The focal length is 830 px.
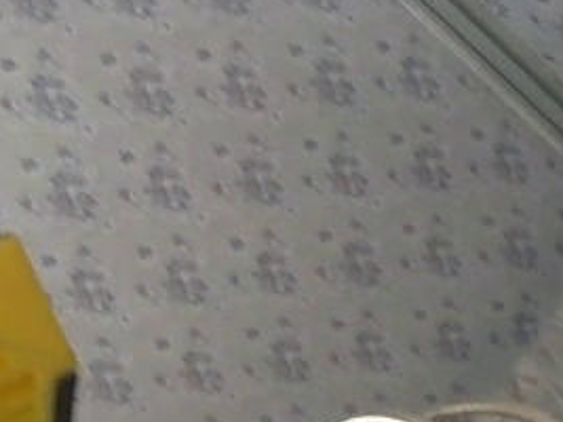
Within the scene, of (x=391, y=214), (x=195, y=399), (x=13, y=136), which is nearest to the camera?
(x=13, y=136)

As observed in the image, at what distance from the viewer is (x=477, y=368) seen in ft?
2.83

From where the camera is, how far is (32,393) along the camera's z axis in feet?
0.55

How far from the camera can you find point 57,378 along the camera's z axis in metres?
0.17

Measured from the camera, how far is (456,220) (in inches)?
33.33

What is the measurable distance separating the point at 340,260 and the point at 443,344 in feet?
0.47

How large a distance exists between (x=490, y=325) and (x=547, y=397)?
139mm

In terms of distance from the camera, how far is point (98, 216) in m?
0.73

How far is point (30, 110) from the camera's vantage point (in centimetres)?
70.9

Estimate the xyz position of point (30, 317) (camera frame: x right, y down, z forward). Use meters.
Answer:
(-0.051, 0.022, 0.162)

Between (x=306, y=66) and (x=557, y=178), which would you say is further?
(x=557, y=178)

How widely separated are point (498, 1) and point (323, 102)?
17.8 centimetres

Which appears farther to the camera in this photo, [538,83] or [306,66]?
[538,83]

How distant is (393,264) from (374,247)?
0.03m

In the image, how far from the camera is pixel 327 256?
31.63 inches

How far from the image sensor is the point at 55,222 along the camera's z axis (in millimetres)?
718

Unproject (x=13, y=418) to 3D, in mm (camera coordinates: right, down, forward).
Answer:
(-58, 45, 170)

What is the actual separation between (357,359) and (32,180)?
357mm

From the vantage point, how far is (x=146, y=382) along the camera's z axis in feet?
2.45

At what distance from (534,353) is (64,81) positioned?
1.620 ft

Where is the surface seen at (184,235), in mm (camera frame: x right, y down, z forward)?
(-90, 23, 757)

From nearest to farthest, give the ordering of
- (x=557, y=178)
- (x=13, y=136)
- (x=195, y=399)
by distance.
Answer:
1. (x=13, y=136)
2. (x=195, y=399)
3. (x=557, y=178)
